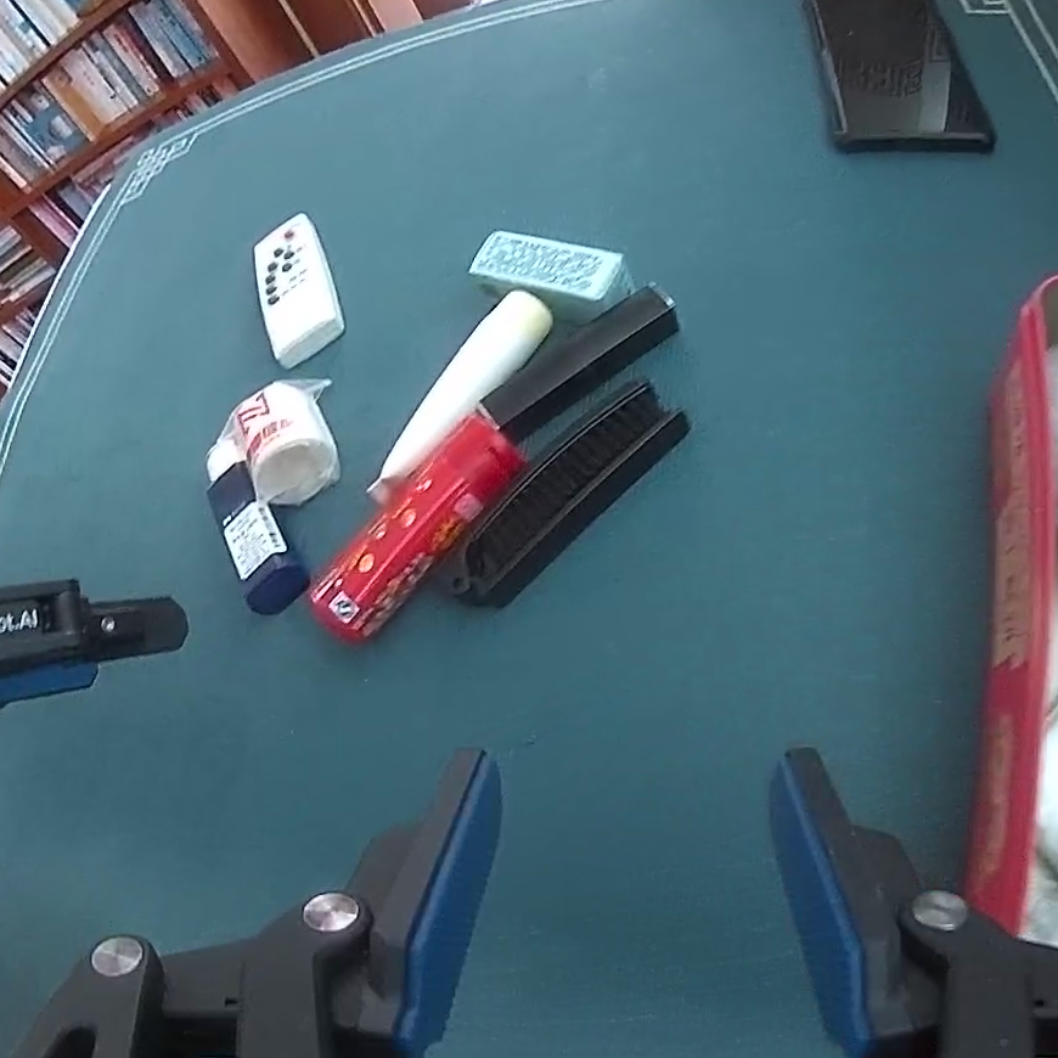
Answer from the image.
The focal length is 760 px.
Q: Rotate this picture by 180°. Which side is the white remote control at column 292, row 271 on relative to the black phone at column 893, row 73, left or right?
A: Right
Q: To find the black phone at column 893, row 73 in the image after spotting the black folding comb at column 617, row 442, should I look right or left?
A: Right
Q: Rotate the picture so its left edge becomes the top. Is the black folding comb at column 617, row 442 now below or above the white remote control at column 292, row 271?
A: Below
